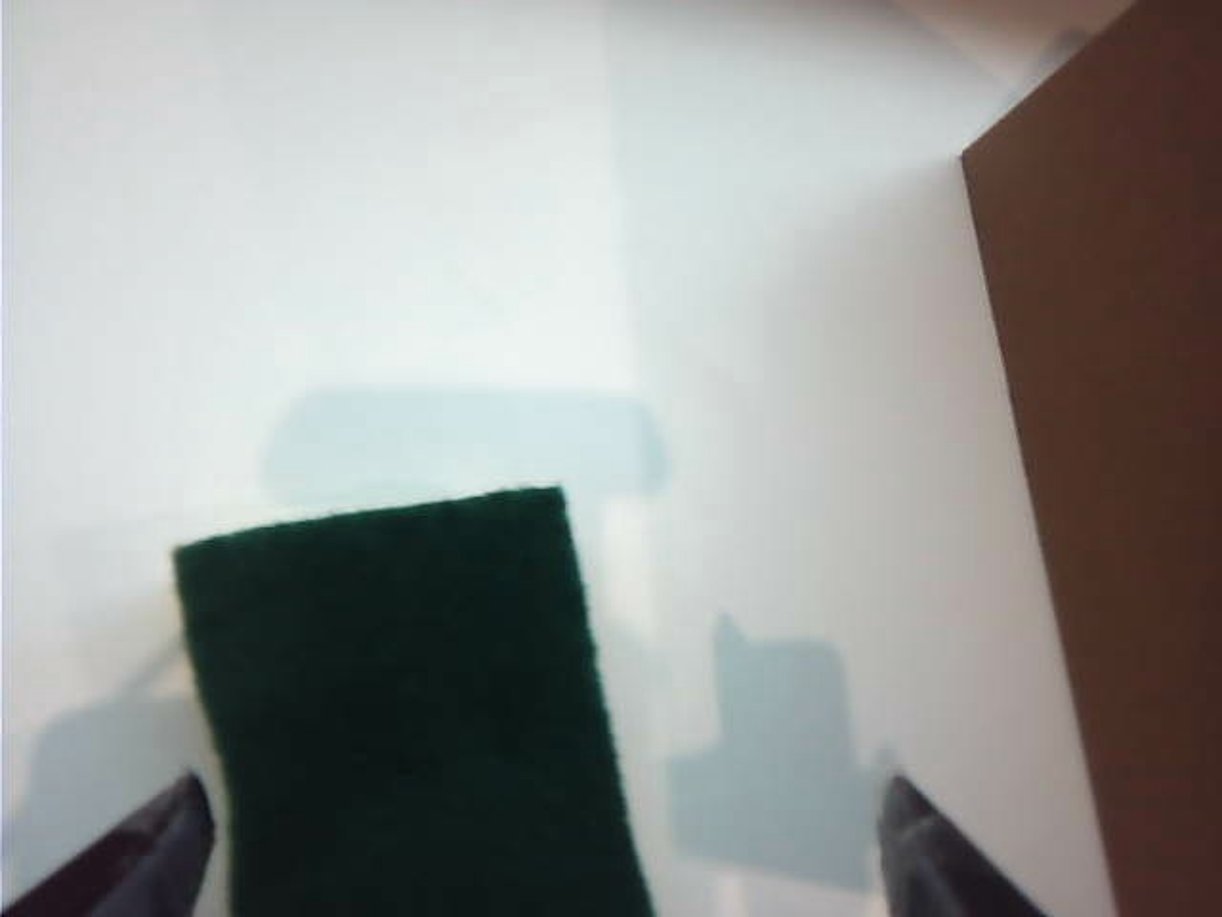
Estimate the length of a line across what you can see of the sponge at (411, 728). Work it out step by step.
Physical size ≈ 6.4 cm
Edges: (223, 760), (599, 697)
Size in pixels = √((599 - 223)² + (760 - 697)²) = 381 px
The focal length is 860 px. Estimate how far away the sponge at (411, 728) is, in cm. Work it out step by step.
Depth = focal length × physical size / size in pixels = 860 × 6.4 / 381 = 14.4 cm
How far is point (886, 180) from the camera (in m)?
0.27
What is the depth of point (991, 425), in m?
0.26
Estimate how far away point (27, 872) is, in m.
0.14
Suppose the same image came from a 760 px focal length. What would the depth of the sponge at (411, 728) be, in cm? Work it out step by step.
Depth = focal length × physical size / size in pixels = 760 × 6.4 / 381 = 12.8 cm
